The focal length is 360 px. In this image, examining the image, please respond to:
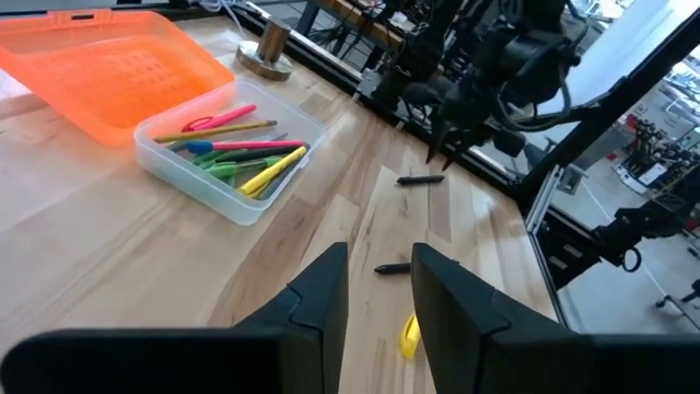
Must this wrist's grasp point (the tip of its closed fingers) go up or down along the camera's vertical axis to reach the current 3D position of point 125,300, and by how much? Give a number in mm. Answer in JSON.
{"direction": "down", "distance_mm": 47}

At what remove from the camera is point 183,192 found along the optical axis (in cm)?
32.2

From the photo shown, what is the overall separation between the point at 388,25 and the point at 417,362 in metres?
1.666

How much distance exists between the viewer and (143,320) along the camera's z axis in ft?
0.749

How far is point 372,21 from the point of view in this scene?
161.1cm

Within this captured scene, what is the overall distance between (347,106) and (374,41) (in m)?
1.087

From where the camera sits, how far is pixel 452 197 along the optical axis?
618mm

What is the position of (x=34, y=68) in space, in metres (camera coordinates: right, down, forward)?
(-0.286, -0.119, 0.316)

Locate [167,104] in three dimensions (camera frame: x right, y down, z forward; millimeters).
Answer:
(-206, -107, 393)

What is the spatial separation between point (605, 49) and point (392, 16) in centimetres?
391.4

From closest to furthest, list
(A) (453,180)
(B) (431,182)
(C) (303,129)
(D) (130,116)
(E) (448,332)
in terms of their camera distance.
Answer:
(E) (448,332) < (D) (130,116) < (C) (303,129) < (B) (431,182) < (A) (453,180)

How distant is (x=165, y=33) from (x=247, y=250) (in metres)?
0.329

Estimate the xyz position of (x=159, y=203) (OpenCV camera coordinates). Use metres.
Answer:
(-0.165, 0.003, 0.301)

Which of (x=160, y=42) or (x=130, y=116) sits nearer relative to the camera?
(x=130, y=116)

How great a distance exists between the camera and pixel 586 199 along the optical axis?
12.027 feet

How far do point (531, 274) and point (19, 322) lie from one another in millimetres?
597

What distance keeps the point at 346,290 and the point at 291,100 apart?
52.9 cm

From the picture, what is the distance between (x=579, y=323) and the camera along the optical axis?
7.672 feet

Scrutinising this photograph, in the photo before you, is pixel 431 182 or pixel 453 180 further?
pixel 453 180

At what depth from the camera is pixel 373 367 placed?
0.290m

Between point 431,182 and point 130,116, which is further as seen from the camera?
point 431,182

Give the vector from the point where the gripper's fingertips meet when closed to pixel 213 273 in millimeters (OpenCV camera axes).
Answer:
(-120, 39, 170)

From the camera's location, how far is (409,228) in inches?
18.64

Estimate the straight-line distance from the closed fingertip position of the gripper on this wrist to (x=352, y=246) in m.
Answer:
0.281

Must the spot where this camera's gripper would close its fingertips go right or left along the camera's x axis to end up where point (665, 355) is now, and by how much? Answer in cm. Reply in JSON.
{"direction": "right", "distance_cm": 2.1}

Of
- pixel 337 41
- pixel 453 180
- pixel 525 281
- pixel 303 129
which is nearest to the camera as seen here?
pixel 303 129

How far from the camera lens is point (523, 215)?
2.422ft
